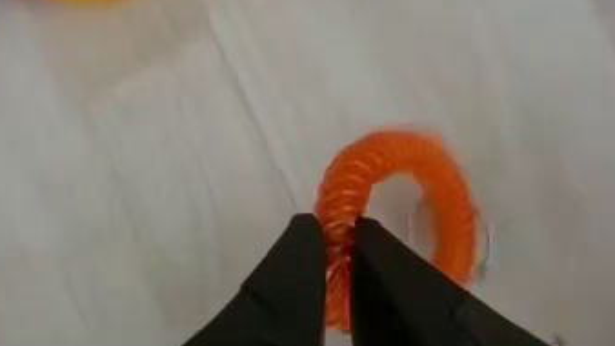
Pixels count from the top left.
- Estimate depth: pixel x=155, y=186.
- Its depth is about 155 mm.
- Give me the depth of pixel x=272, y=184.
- The camera is 153 mm from pixel x=272, y=184.
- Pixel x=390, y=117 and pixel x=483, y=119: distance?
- It's about 23 mm.
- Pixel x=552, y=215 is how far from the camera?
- It's 148 mm away.
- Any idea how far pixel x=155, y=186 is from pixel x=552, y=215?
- Looks like 100 mm.
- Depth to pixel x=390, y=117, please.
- 151 mm, roughly.
